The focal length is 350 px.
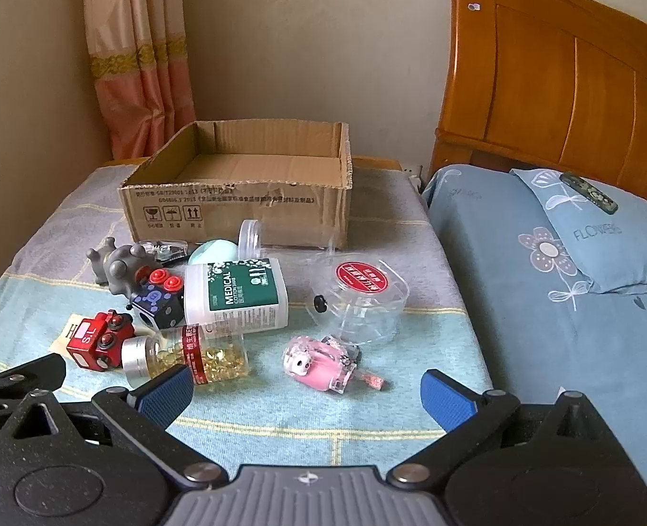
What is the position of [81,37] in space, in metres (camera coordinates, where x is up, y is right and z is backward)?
(0.560, -0.566, -0.572)

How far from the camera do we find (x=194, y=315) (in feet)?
0.849

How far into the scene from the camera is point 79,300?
0.308 metres

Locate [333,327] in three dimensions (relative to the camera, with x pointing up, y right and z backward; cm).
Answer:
(-5.2, 0.8, -28.4)

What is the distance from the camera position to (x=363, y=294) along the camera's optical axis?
27.4cm

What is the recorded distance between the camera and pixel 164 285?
29.6 cm

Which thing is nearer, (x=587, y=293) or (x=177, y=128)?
(x=587, y=293)

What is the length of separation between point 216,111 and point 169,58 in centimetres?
31.2

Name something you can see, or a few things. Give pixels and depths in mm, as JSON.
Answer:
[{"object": "blue flowered pillow", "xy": [596, 236], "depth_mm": 567}, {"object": "open cardboard box", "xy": [244, 198], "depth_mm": 346}, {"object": "silver cap", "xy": [135, 360], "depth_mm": 218}, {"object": "pink toy", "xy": [320, 362], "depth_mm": 252}, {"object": "wooden headboard", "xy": [557, 81], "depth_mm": 708}, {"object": "red toy train", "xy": [99, 341], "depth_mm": 240}]

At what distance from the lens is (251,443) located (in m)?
0.219

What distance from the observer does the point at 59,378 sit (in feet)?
0.427

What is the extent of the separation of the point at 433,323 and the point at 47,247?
18.67 inches

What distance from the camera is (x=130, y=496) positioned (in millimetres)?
42

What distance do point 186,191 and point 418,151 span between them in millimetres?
900

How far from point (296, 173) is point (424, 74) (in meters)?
0.684

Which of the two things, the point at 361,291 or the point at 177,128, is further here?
the point at 177,128

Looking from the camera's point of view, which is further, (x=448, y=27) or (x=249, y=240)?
(x=448, y=27)

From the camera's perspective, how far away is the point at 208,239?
1.239 feet
